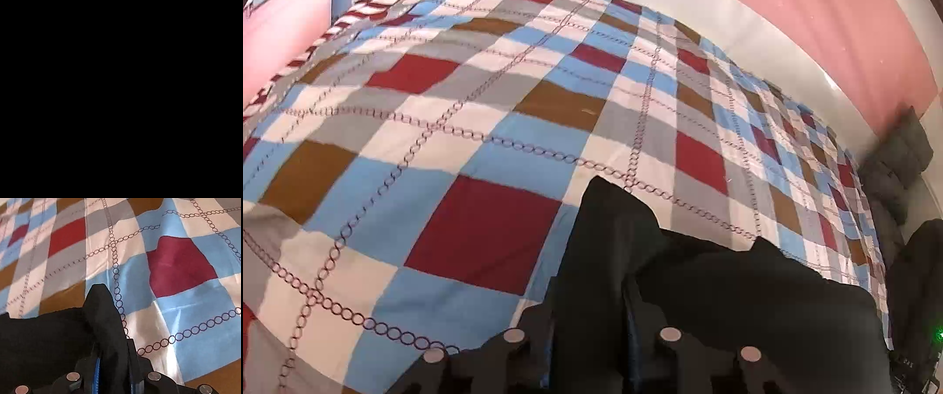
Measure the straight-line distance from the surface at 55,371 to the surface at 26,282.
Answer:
Somewhere around 17.1 centimetres.
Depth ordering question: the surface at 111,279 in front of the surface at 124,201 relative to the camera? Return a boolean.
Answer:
true
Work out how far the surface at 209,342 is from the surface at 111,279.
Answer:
I'd say 12.6 centimetres.
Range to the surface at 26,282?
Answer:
Maybe 24.8 centimetres.
